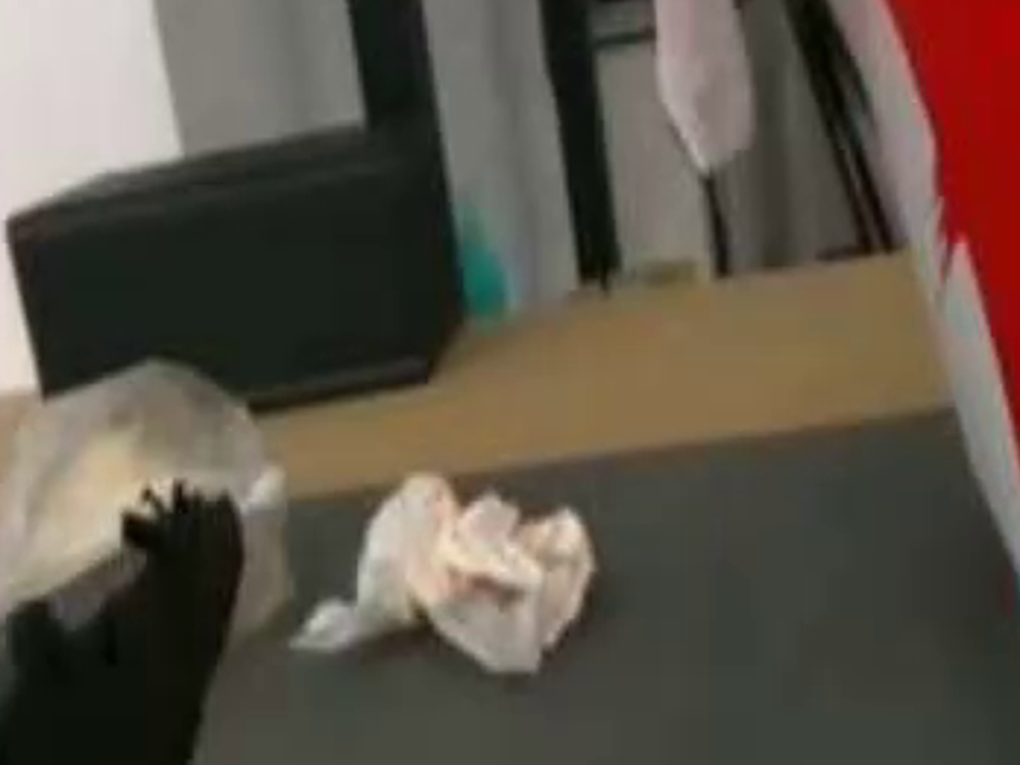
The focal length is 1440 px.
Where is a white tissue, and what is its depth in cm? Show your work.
Position in the image: (490, 573)
Edges: (359, 562), (586, 590)
Size in the image = √((586 - 359)² + (590 - 562)²) = 229 px
Actual size ≈ 7.3 cm
Depth = focal length × actual size / size in the image = 1440 × 7.3 / 229 = 45.9 cm
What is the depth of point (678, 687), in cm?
41.0
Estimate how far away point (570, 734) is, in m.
0.397
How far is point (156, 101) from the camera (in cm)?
87.1
